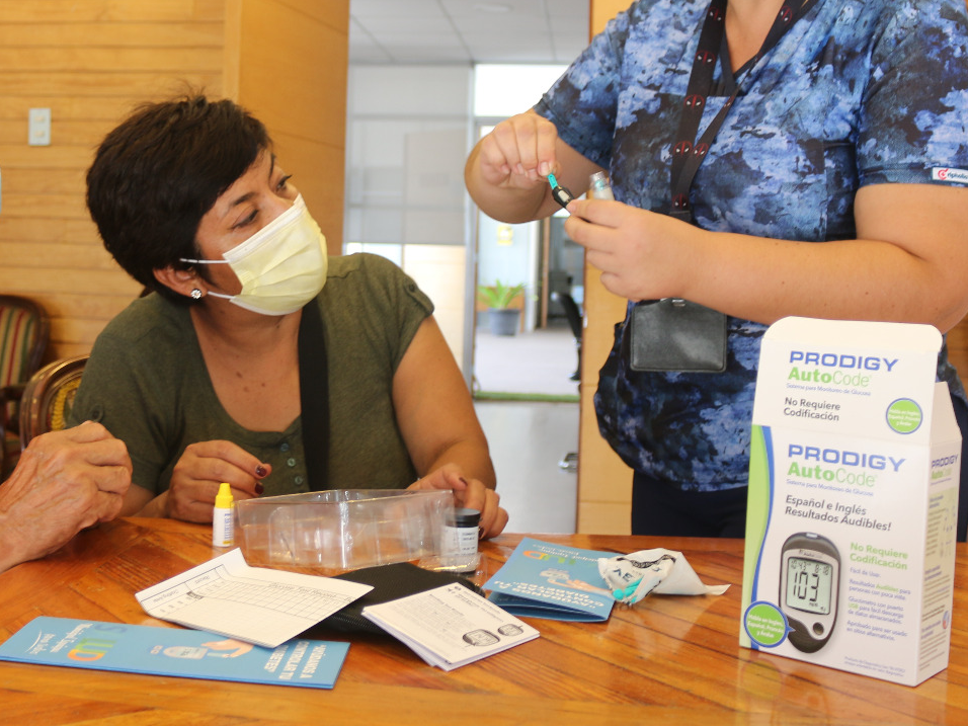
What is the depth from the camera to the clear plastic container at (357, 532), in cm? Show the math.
Edge pixels: (236, 535), (452, 521)
Real size across the view ≈ 24.5 cm
Apparent size = √((452 − 236)² + (535 − 521)²) = 216 px
Focal length ≈ 1090 px
Depth = focal length × real size / apparent size = 1090 × 24.5 / 216 = 123.6 cm
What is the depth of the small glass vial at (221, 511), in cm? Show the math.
Edge pixels: (223, 482), (223, 548)
Real size across the view ≈ 7.5 cm
Apparent size = 548 − 482 = 66 px
Depth = focal length × real size / apparent size = 1090 × 7.5 / 66 = 123.9 cm
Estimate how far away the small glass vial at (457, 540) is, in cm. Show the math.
Edge pixels: (463, 507), (458, 573)
Real size across the view ≈ 7.1 cm
Apparent size = √((463 − 458)² + (573 − 507)²) = 66 px
Depth = focal length × real size / apparent size = 1090 × 7.1 / 66 = 117.3 cm
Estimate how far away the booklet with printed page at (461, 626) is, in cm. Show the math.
Edge pixels: (362, 613), (538, 635)
Real size across the view ≈ 15.3 cm
Apparent size = √((538 − 362)² + (635 − 613)²) = 177 px
Depth = focal length × real size / apparent size = 1090 × 15.3 / 177 = 94.2 cm
